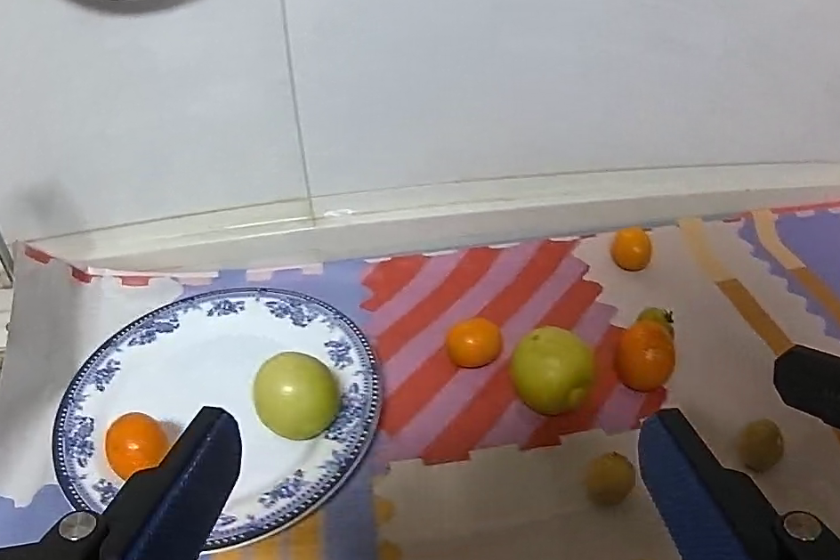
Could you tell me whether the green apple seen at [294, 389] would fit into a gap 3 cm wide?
nope

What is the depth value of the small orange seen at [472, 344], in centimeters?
Maybe 33.2 cm.

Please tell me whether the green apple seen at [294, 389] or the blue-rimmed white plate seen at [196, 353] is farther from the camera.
Farther: the blue-rimmed white plate

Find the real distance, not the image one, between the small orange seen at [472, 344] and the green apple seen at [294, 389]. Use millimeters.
They're about 112 mm apart.

